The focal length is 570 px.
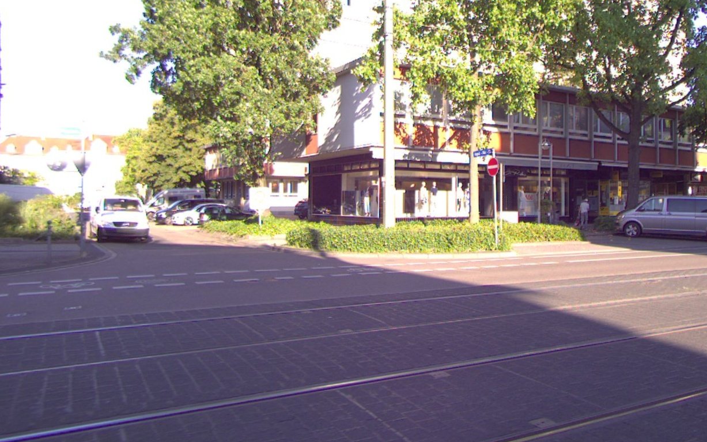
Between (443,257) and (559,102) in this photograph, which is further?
(559,102)

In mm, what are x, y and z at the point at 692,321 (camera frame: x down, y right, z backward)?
(1271, 4471, -7268)

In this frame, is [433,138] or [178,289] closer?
[178,289]

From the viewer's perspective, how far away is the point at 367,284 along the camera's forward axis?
1222 cm

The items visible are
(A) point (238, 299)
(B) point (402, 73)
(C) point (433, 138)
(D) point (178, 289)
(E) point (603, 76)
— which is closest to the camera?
(A) point (238, 299)

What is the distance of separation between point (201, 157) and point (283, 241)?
2448 inches

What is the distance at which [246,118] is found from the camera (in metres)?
24.9

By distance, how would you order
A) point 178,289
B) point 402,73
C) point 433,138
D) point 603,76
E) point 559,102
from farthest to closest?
point 559,102, point 603,76, point 433,138, point 402,73, point 178,289

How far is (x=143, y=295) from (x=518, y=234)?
14.8 metres

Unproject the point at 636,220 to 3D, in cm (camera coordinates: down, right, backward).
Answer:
(-1, 1302, -2529)

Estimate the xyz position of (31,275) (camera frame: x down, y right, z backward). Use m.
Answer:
(1.25, -7.77, -14.40)

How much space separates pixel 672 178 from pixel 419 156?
26157 mm

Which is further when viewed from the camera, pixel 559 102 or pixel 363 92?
pixel 559 102

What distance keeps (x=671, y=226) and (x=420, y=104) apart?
12413 mm

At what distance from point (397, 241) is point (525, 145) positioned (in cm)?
1607

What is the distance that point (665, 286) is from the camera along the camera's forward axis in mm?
10566

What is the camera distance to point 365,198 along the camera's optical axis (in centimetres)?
3144

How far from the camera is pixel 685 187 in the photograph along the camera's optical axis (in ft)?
139

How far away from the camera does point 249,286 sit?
12.2 meters

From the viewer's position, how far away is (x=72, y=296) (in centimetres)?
1125

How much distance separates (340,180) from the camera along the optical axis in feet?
109

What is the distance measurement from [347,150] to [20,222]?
46.3 ft

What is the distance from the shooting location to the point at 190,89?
93.0 feet
